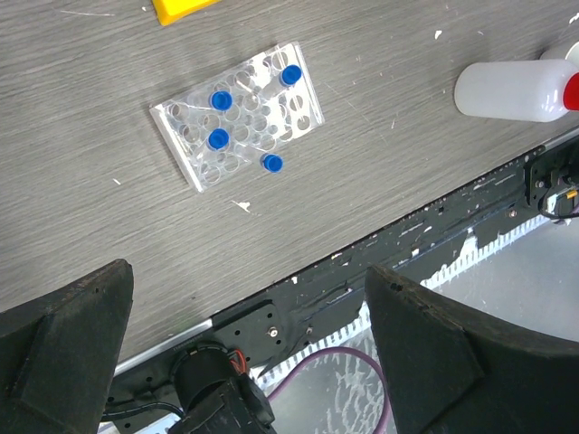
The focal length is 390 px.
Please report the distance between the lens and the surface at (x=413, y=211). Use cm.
Its depth is about 50.0 cm.
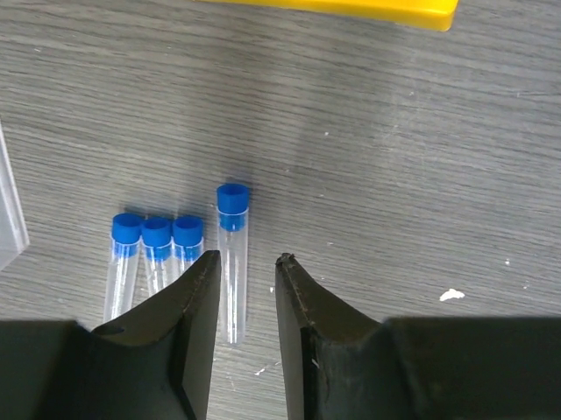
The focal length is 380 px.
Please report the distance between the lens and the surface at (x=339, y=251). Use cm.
Its depth is about 17.1 cm.
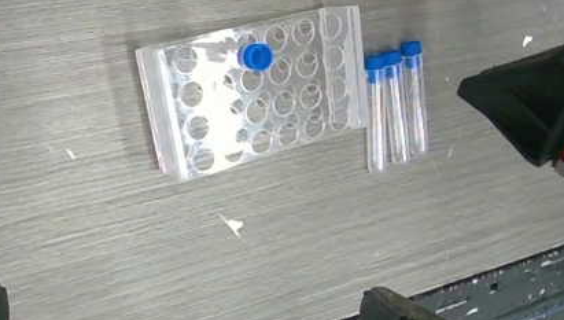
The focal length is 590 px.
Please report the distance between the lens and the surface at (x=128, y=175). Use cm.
Its depth is about 35.4 cm.
